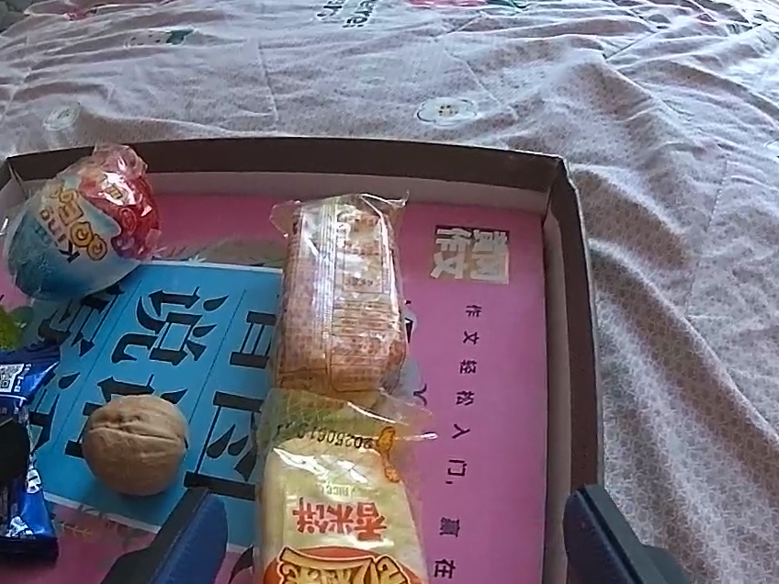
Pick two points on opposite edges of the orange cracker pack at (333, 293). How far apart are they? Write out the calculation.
Physical size ~ 3.9 cm
Opposite edges: (282, 289), (403, 299)
Size in pixels = sqrt((403 - 282)**2 + (299 - 289)**2) = 121 px
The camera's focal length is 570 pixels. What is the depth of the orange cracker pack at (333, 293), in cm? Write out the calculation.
Depth = focal length * physical size / size in pixels = 570 * 3.9 / 121 = 18.4 cm
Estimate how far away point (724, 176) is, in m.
0.26
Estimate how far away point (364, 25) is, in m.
0.40
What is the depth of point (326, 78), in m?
0.33
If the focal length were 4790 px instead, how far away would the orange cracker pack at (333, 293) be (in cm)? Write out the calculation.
Depth = focal length * physical size / size in pixels = 4790 * 3.9 / 121 = 154.4 cm
